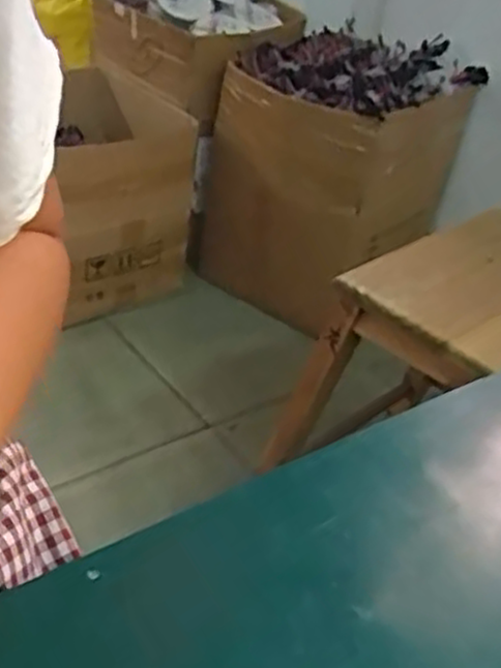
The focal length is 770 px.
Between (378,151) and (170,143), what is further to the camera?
(170,143)

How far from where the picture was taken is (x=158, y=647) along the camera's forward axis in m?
0.261

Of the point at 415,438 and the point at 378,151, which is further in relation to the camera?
the point at 378,151

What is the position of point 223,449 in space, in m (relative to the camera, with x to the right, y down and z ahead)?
(-0.051, 0.208, 1.375)

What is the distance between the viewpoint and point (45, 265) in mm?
331

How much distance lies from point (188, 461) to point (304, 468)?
1030 mm

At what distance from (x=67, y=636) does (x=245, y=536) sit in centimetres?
8.3

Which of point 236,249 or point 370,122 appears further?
point 236,249

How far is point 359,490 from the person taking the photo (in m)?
0.341

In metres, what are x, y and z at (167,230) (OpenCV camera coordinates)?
(-0.178, -0.217, 1.627)

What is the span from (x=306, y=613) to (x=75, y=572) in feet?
0.291

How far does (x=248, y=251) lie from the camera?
5.479 feet

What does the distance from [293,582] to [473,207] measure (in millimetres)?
1466

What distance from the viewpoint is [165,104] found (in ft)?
5.288

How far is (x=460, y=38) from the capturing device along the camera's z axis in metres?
1.640

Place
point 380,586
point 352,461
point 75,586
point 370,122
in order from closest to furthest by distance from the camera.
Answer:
point 75,586 < point 380,586 < point 352,461 < point 370,122

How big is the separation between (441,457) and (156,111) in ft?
4.529

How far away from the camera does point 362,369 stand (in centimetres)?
166.8

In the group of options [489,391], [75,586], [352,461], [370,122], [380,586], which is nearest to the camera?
[75,586]

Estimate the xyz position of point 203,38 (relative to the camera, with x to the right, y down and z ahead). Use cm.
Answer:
(-9.9, -59.5, 159.0)

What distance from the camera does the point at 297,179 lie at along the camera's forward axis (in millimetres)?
1496

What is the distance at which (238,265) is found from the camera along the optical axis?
173.3 cm

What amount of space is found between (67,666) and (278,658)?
2.94 inches
